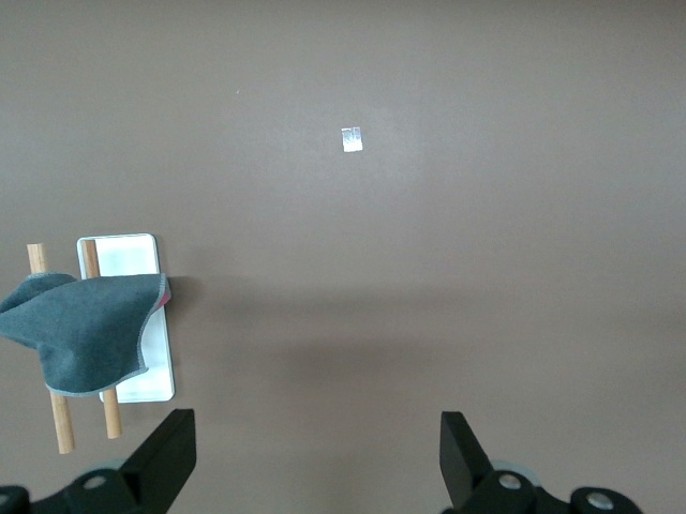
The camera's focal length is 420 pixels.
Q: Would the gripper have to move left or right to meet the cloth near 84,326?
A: left
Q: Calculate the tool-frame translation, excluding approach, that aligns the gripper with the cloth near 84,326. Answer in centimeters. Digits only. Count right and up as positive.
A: -27.2, -3.2
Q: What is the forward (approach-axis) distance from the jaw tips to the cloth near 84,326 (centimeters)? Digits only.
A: 27.7
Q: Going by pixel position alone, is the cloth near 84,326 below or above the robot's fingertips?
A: above
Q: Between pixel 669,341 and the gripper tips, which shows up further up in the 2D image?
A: pixel 669,341
